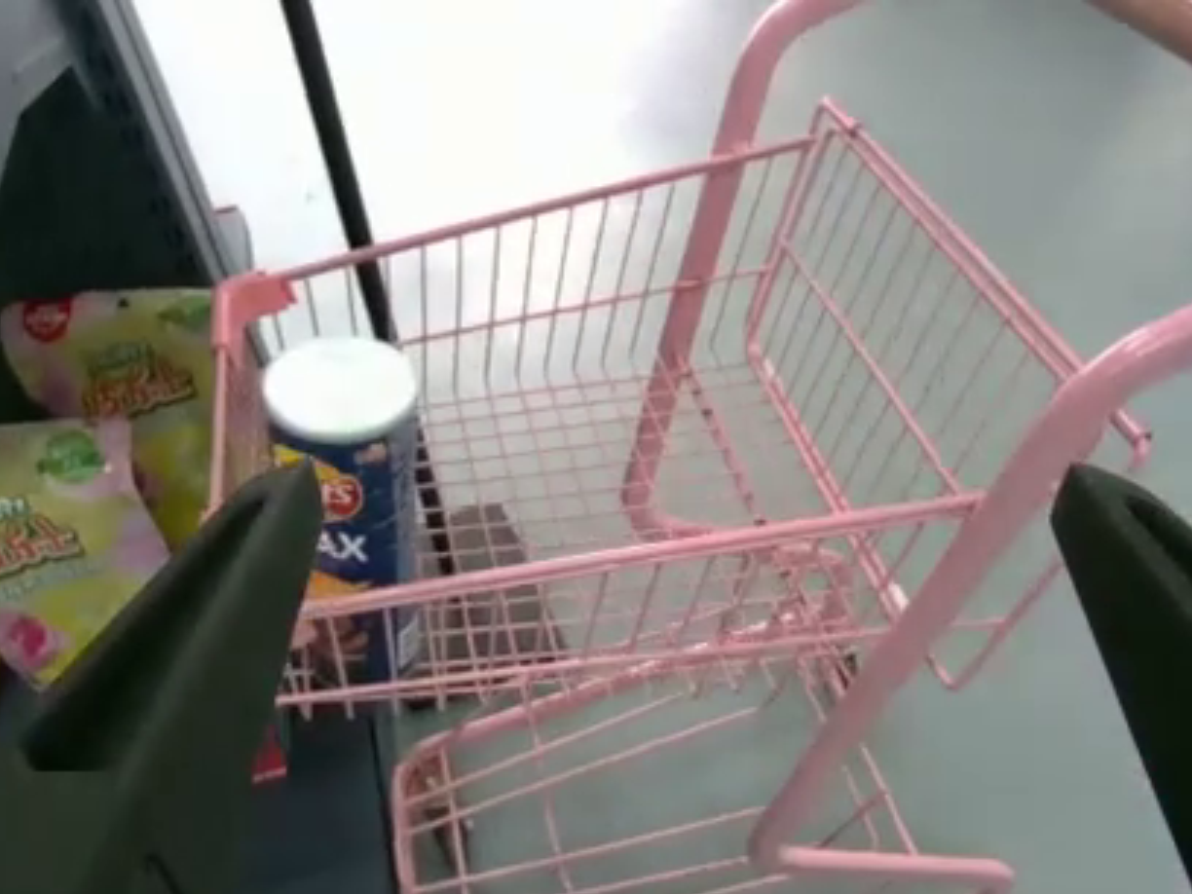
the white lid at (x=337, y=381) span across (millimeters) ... 66
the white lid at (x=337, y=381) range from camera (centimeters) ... 43.3
